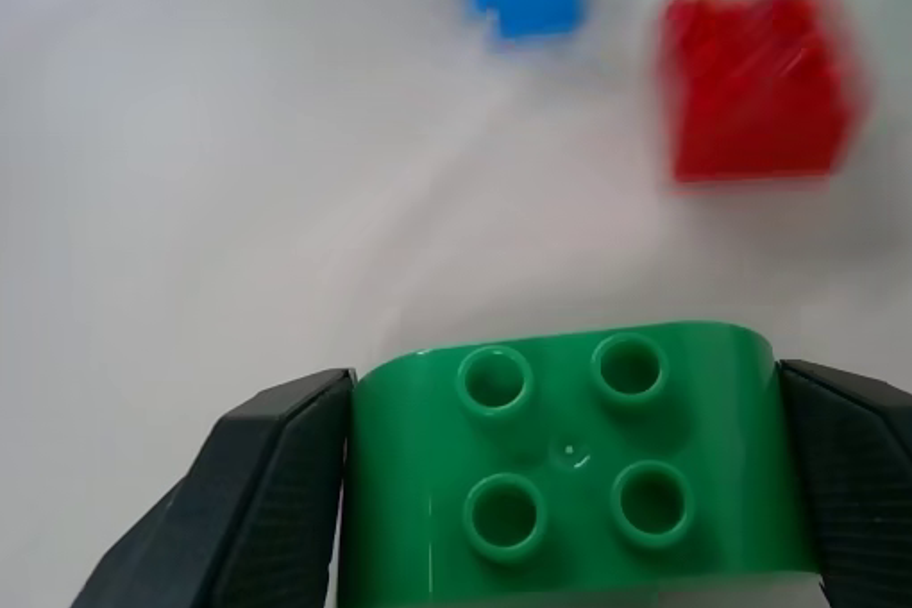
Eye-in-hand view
To push the red block seen at 755,65 toward the small green block seen at 540,469, should I put my hand on the left or right side of the red block seen at 755,65, as seen from the camera?
right
If the small green block seen at 540,469 slid into the red block seen at 755,65, which way would the red block seen at 755,65 get knocked from the camera's view, left or right?
right
